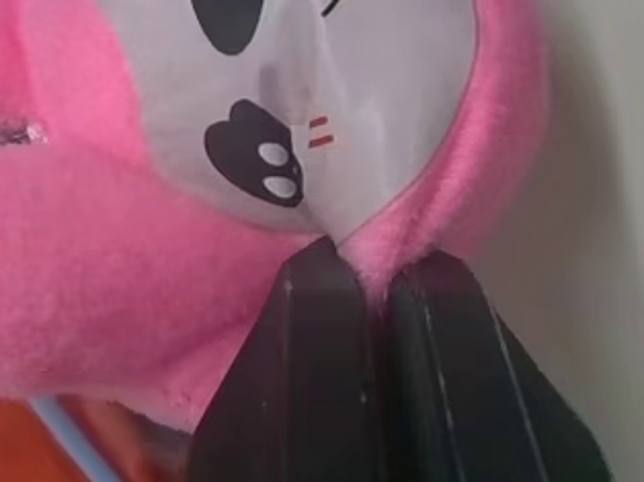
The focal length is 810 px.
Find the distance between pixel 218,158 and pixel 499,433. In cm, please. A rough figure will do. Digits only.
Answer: 5
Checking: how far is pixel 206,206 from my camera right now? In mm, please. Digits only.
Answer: 99
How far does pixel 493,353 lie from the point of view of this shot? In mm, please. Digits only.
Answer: 71
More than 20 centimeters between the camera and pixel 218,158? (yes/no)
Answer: no
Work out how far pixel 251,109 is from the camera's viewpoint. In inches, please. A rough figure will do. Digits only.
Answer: 4
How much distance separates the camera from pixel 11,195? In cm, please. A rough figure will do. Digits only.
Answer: 10
